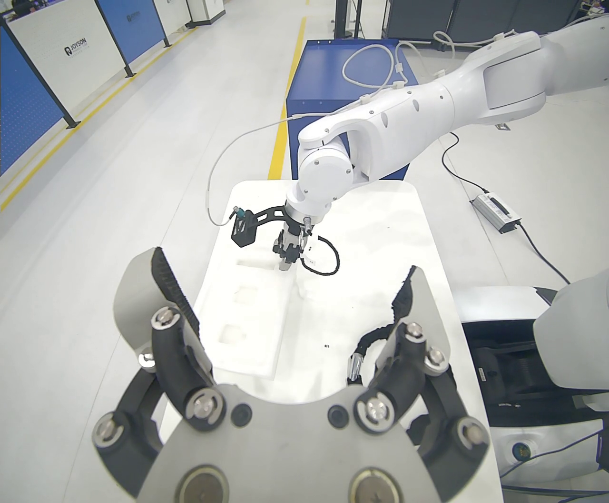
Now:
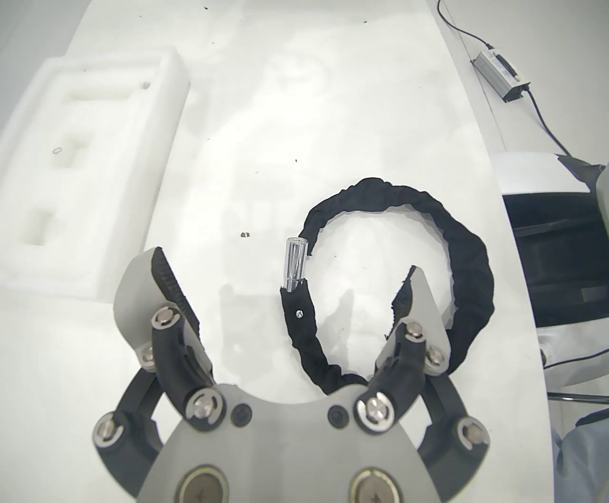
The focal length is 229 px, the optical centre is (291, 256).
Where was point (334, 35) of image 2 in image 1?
[371, 235]
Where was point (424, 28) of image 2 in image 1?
[421, 232]
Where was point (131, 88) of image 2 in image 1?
[271, 261]
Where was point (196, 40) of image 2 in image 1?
hidden
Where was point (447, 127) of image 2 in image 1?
[433, 295]
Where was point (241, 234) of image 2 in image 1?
[325, 346]
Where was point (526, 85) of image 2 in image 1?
[518, 221]
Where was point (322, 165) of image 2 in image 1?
[366, 312]
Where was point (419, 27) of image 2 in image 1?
[419, 231]
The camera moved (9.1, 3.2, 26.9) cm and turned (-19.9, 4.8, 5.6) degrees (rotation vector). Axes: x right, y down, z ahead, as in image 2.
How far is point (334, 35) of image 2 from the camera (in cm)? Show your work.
Match in image 1: (371, 235)
Lens distortion: too large to triangulate
Estimated depth ≈ 31.2 cm
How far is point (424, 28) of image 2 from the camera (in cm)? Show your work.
Match in image 1: (421, 232)
Lens distortion: too large to triangulate
Estimated depth ≈ 31.1 cm
